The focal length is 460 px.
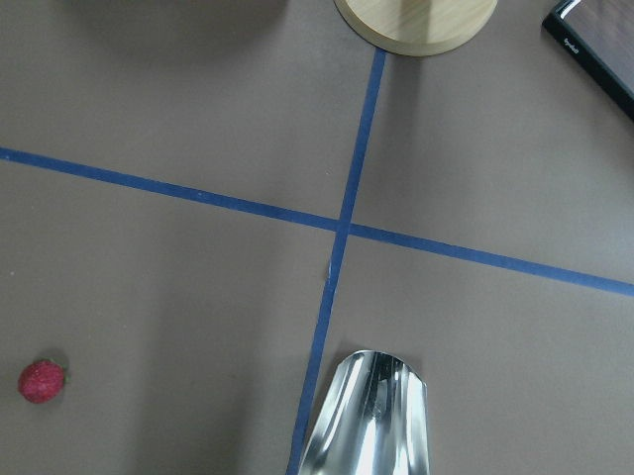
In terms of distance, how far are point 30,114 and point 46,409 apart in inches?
9.64

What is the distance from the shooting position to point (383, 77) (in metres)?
0.396

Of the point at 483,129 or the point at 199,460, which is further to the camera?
the point at 483,129

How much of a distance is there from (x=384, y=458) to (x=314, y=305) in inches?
5.06

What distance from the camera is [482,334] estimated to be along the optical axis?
381 millimetres

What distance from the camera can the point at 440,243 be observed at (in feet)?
1.266

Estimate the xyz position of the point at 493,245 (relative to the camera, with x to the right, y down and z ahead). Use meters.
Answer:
(0.148, 0.008, 0.387)

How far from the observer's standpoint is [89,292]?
376 mm

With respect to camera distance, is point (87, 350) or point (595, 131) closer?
point (87, 350)

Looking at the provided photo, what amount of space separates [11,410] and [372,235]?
326 mm

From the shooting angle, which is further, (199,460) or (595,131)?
(595,131)

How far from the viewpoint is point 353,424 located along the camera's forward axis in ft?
1.164

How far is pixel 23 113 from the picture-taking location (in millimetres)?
386

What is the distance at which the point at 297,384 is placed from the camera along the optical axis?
0.374m

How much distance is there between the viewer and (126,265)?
37.8cm

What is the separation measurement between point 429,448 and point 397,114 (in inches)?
11.04

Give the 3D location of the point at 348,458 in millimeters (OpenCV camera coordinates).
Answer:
(23, 170, 348)

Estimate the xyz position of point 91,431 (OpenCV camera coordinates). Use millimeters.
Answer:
(-182, 158, 367)

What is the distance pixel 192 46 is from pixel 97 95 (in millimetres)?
91

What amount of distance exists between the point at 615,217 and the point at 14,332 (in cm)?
51.1

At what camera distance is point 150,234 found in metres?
0.381
